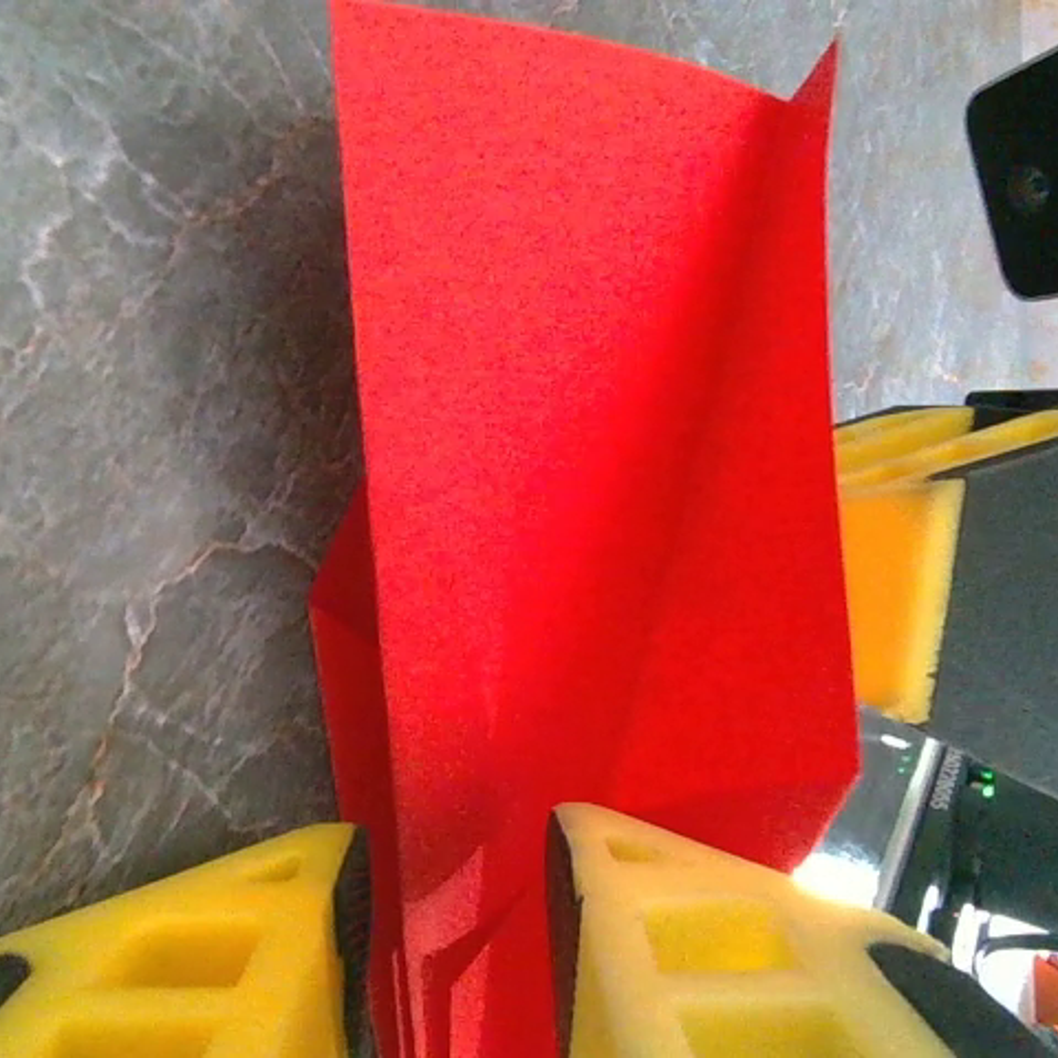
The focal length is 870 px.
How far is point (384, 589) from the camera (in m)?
0.090
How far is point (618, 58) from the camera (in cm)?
9.9
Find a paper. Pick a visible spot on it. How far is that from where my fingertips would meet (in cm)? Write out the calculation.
Where the fingertips would meet: at (458, 852), depth: about 9.4 cm
Paper: at (578, 600), depth: about 10.9 cm
Forward = object depth - fingertip depth = 10.9 - 9.4 = 1.5 cm
Right of the fingertips: about 1.5 cm
Down from the fingertips: about -2.6 cm
Straight-line distance = sqrt(forward^2 + right^2 + down^2) = sqrt(1.5^2 + 1.5^2 + (-2.6)^2) = 3.4 cm
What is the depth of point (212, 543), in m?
0.086
